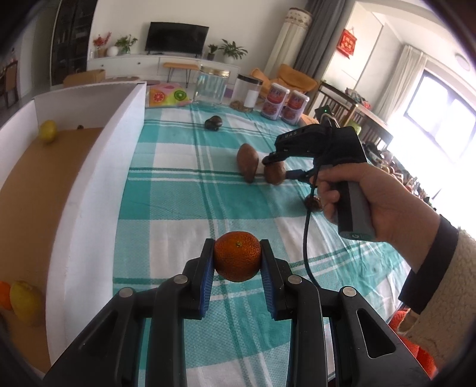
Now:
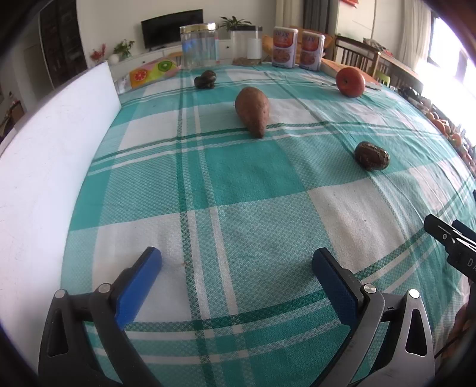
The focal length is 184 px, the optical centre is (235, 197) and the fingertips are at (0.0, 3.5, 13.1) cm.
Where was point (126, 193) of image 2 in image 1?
[169, 201]
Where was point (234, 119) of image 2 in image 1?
[233, 165]
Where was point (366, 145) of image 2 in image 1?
[312, 196]
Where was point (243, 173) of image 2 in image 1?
[240, 203]
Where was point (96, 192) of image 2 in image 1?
[141, 195]
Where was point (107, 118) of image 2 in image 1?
[137, 133]
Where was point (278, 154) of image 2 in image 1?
[260, 195]
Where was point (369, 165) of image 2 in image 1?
[312, 208]
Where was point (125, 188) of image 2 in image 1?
[167, 198]
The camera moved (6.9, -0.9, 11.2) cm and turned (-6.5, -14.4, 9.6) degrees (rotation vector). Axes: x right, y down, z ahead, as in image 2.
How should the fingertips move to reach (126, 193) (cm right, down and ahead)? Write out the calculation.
Match in image 1: (169, 201)
Lens distortion: too large to triangulate
Depth by eye ≈ 14.4 cm
Right of the camera ≈ -9.7 cm
Down from the camera ≈ -0.4 cm
From the fingertips = (right, down, depth) - fingertips = (-9.7, -0.4, 14.4) - (0.0, 3.5, 13.1) = (-9.7, -3.9, 1.3) cm
Between the fingers? no
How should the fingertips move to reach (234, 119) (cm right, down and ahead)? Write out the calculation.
Match in image 1: (233, 165)
Lens distortion: small
With the camera's turn undone = (233, 165) rotated by (6.5, 14.4, -9.6) degrees = (273, 139)
Parallax in x = 273 - 234 = 39 px
Pixels from centre = 273 - 235 = 38 px
Depth = (focal length · move right - pixels from centre · move ahead) / parallax = (184 · 6.9 - 38 · 11.2) / 39 = (1269.6 - 425.6) / 39 = 844 / 39 = 21.6 cm
Right of the camera ≈ -0.1 cm
Down from the camera ≈ -9.7 cm
From the fingertips = (right, down, depth) - fingertips = (-0.1, -9.7, 21.6) - (0.0, 3.5, 13.1) = (-0.1, -13.2, 8.5) cm
Between the fingers? no
